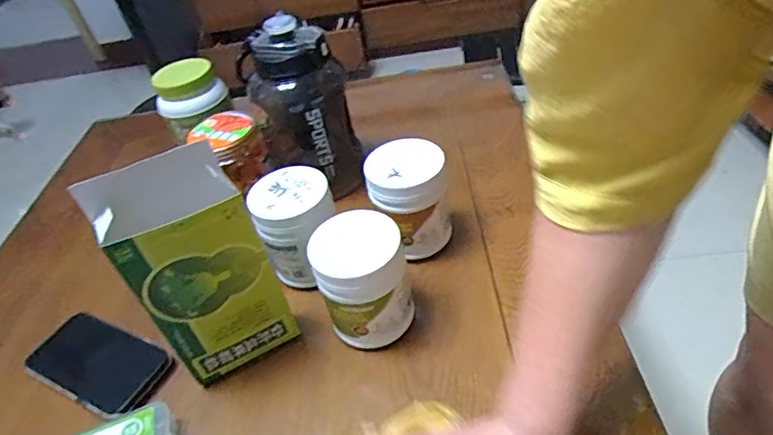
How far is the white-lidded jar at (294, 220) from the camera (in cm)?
58.4
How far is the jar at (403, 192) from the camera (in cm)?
58.9
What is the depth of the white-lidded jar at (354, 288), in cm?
50.9
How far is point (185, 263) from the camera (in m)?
0.440
